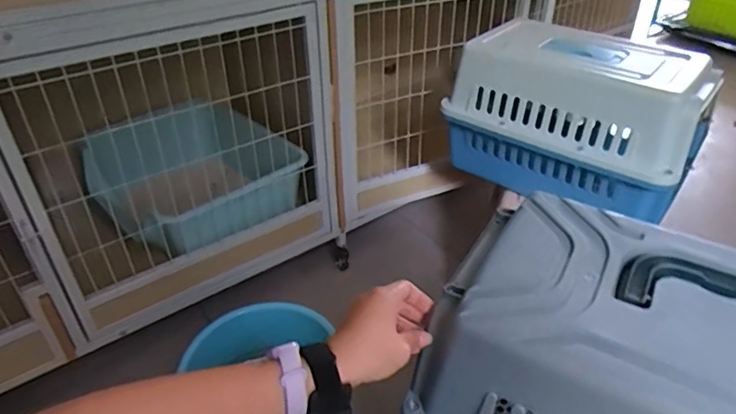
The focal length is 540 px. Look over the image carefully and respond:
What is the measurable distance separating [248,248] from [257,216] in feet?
0.245

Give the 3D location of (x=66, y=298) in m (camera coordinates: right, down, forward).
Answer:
(-0.520, 0.156, 0.942)

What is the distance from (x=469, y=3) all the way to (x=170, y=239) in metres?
0.796

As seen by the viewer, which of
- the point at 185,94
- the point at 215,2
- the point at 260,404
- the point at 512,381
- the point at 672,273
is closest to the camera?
the point at 260,404

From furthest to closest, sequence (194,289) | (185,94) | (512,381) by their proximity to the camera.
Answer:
(194,289) > (185,94) > (512,381)

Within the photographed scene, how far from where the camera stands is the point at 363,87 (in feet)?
3.769

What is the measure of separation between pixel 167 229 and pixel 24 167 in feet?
0.885

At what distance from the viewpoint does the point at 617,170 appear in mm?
932

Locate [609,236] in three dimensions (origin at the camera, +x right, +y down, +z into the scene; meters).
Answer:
(0.254, 0.031, 0.561)

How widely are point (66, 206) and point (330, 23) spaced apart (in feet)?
1.853

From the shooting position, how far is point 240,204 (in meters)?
1.104

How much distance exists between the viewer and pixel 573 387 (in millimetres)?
445

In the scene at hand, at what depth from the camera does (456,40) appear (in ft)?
3.896

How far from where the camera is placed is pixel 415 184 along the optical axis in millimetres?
1360

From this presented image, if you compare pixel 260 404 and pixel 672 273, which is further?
pixel 672 273

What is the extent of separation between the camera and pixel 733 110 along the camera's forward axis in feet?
6.724

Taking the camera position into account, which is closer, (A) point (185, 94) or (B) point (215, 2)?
(B) point (215, 2)

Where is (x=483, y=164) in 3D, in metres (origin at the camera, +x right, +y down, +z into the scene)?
(0.249, -0.093, 1.142)

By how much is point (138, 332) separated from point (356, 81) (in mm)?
669

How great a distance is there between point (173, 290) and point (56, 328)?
8.25 inches

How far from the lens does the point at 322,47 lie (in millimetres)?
1041

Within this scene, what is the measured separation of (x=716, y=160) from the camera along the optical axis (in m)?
1.800

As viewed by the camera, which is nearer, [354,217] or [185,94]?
[185,94]
